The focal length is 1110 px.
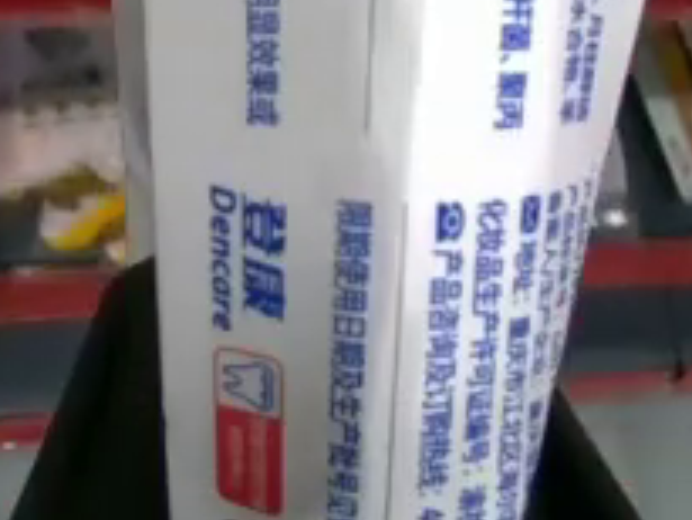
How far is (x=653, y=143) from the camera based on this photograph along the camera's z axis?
818mm

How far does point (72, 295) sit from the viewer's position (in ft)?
2.310

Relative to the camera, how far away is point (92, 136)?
63.7 centimetres

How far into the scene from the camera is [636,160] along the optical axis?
819mm

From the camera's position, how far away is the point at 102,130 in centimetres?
63.5

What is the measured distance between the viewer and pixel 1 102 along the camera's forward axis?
64.3 centimetres

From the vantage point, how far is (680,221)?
820 millimetres

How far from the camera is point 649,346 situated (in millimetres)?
1223

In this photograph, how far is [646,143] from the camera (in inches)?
32.20
